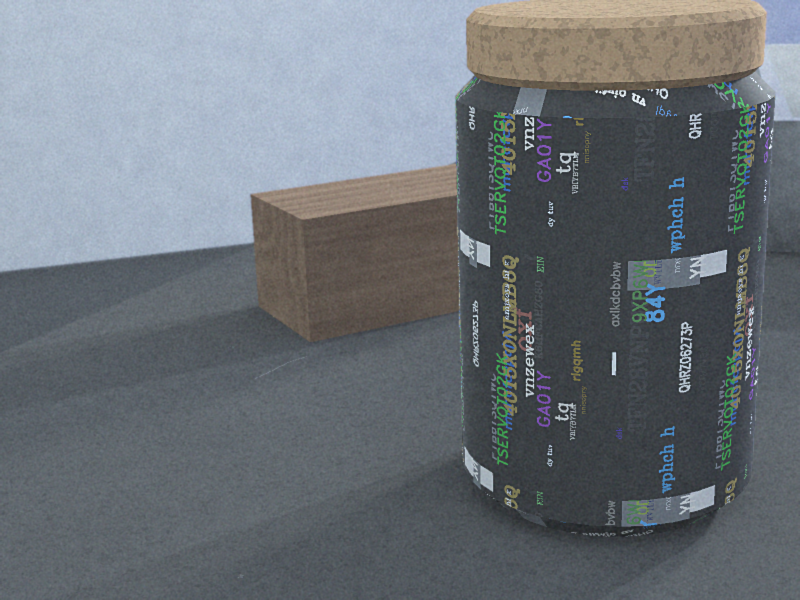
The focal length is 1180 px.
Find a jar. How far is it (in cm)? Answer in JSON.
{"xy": [612, 257], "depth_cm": 25.4}
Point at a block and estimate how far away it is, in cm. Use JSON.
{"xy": [358, 251], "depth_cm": 41.8}
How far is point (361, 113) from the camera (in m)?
4.092
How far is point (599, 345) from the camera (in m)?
0.261
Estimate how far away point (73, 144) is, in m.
3.827
